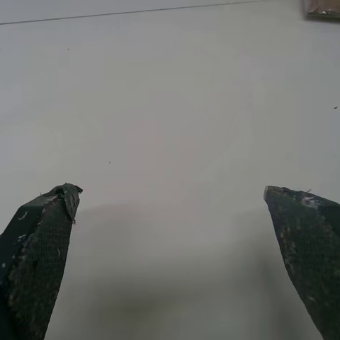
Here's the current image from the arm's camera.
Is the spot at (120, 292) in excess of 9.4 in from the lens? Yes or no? no
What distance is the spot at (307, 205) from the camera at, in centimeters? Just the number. 7.9
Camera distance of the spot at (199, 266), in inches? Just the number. 4.3
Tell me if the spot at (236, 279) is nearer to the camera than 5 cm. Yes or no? no
